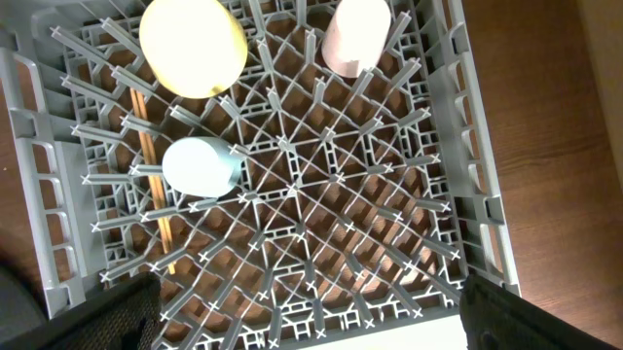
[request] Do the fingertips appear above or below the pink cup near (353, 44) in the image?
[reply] Below.
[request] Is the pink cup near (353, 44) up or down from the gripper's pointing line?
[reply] Up.
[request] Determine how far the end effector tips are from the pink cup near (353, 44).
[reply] ~30.0 centimetres.
